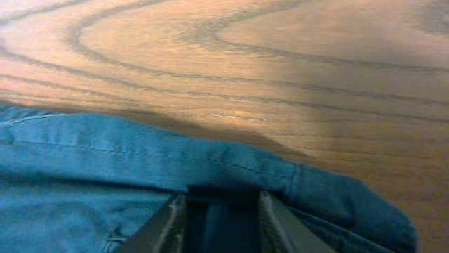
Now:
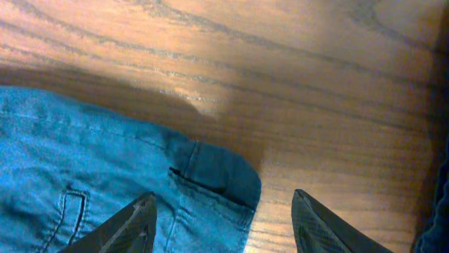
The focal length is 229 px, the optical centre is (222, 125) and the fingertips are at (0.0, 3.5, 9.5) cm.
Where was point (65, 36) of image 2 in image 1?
[124, 74]
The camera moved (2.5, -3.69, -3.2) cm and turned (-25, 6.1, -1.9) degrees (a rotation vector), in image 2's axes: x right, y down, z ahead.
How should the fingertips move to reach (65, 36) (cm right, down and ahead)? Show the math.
In image 1: (124, 74)
Lens distortion: small
Without the rotation = (124, 74) rotated by (25, -6.1, 1.9) degrees = (69, -65)
Parallax in y = -65 - 36 = -101 px
Pixels from centre = -65 - 125 = -190 px
Depth = (focal length · move down - pixels from centre · move ahead) / parallax = (229 · (-3.69) - (-190) · (-3.2)) / (-101) = (-845.01 - 608) / (-101) = -1453.01 / (-101) = 14.4 cm
Right of the camera ≈ -10.0 cm
Down from the camera ≈ -5.7 cm
From the fingertips = (right, down, depth) - fingertips = (-10.0, -5.7, 14.4) - (0.0, 3.5, 9.5) = (-10.0, -9.2, 4.9) cm
Between the fingers? no
